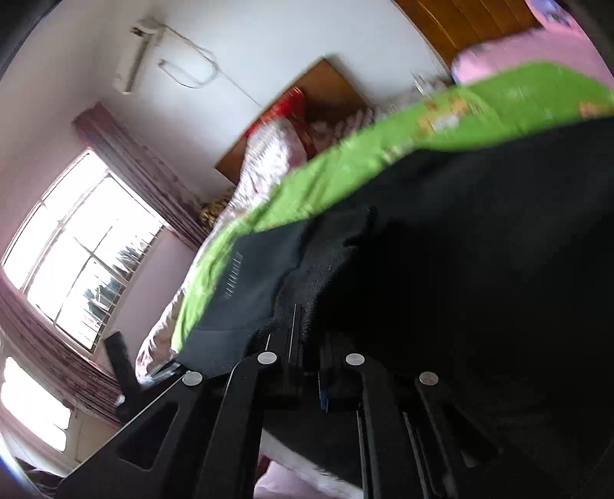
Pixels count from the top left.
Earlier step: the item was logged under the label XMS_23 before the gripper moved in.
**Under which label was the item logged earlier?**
XMS_23

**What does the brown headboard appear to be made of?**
Wood

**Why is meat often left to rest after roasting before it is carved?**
Resting helps the meat hold on to its juices when it is cut.

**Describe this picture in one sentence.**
A tilted view of a bedroom shows a gripper in front of dark fabric spread over a bed, with a bright window and curtains to the left.

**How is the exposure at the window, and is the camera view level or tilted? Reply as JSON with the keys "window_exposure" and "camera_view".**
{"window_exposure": "overexposed", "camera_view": "tilted"}

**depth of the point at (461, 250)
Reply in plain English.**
The point at (461, 250) sits about 13.7 cm away.

